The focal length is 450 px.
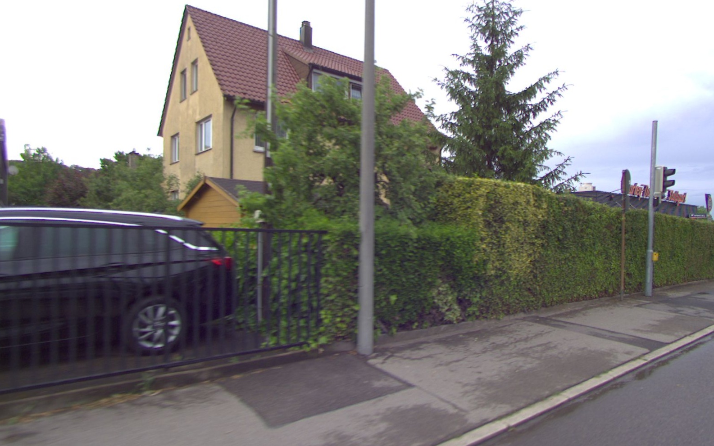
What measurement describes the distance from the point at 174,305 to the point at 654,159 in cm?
1120

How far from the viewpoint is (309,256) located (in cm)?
522

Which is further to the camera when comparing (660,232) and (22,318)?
(660,232)

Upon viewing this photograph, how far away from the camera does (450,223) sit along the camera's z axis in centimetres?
697

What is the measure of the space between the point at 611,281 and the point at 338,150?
7.09 meters

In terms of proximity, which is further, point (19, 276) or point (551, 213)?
point (551, 213)

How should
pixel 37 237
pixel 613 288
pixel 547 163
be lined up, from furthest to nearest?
1. pixel 547 163
2. pixel 613 288
3. pixel 37 237

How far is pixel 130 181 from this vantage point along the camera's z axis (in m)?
14.3

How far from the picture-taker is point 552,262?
795cm

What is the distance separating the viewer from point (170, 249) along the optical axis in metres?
5.00

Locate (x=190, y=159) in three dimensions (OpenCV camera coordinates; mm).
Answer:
(-7539, -2796, 20784)

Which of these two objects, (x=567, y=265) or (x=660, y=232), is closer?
(x=567, y=265)

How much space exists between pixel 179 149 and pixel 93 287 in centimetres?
1926

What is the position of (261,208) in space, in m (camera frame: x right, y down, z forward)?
(-1.15, -0.17, 5.47)

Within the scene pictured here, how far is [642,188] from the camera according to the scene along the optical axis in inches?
1221

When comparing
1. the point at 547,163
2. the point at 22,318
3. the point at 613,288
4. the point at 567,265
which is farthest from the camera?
the point at 547,163

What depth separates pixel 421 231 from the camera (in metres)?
5.90

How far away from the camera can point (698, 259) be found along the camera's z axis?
13.9m

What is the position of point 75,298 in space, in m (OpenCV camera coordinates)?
(-2.61, 0.68, 4.24)

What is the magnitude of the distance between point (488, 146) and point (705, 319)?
6.78 metres

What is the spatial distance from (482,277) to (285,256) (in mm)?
3036

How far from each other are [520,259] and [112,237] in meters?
5.84

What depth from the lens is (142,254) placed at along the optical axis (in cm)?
467
